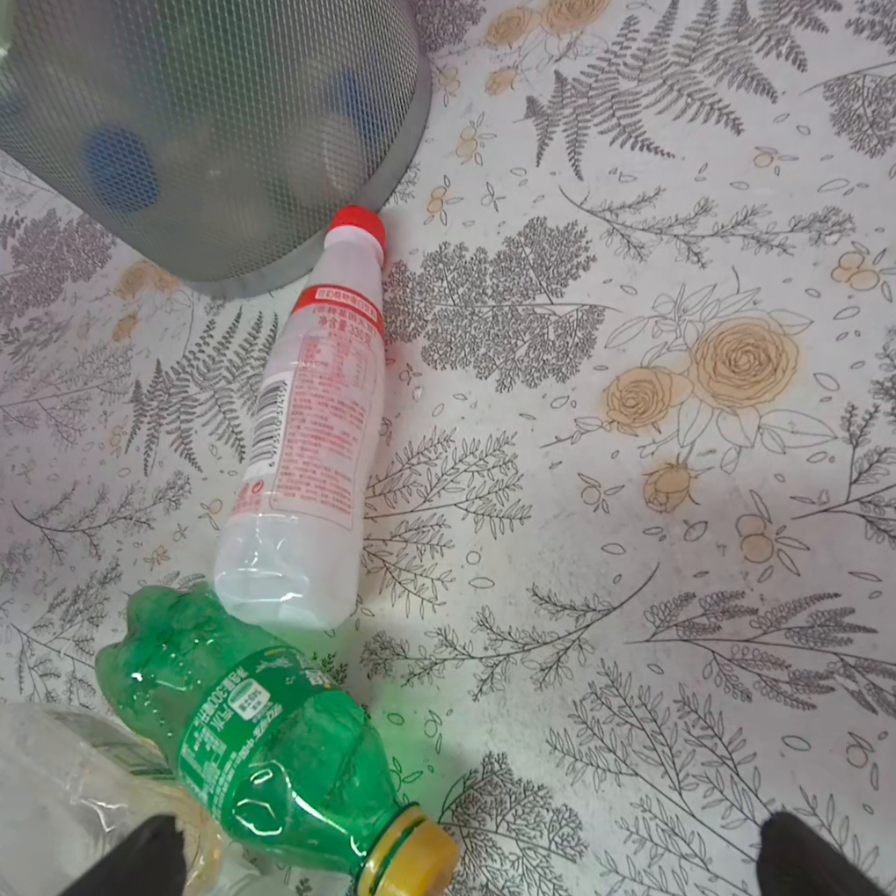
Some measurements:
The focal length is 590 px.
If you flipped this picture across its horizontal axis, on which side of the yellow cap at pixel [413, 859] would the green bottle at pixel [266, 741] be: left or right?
left

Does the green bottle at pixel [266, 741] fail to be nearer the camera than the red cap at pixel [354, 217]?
no

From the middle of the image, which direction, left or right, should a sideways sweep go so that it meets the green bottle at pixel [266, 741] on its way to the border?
left

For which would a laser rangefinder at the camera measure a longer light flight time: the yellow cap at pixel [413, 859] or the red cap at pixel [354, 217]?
the red cap

